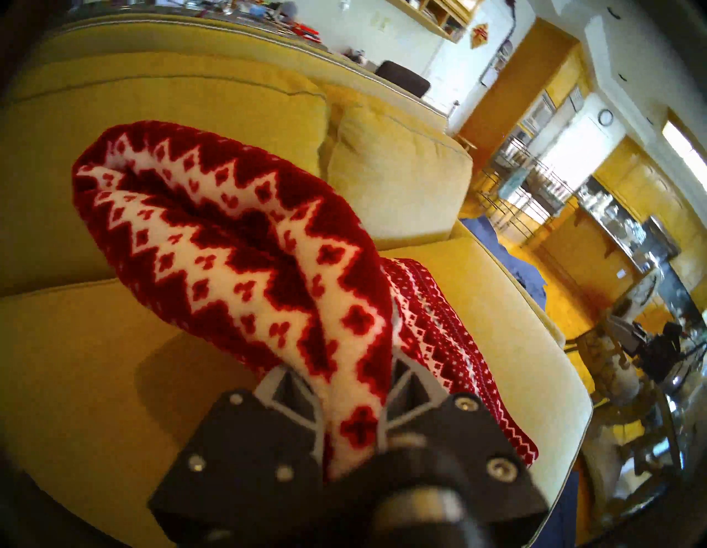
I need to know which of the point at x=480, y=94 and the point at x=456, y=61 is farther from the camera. The point at x=480, y=94, I'd say.
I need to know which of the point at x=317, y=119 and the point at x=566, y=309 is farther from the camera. The point at x=566, y=309, I'd say.
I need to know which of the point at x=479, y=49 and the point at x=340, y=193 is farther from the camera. The point at x=479, y=49, I'd say.
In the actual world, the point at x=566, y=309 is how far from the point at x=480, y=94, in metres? Around 2.79 m, point to point.
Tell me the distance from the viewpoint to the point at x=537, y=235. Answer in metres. Close to 3.87 m.
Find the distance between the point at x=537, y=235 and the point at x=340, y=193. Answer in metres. I'd say 4.38 m.
